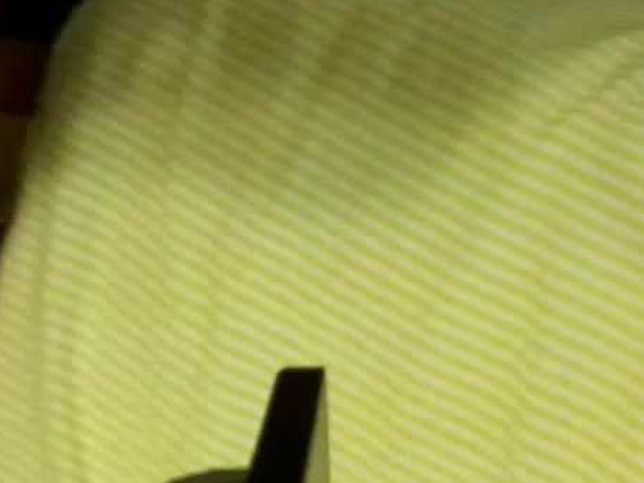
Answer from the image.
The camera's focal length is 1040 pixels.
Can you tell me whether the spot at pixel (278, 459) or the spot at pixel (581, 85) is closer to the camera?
the spot at pixel (278, 459)
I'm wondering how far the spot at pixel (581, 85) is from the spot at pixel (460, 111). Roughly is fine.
5 cm
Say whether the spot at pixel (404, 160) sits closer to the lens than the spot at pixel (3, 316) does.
yes
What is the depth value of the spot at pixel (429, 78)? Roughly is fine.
43 cm
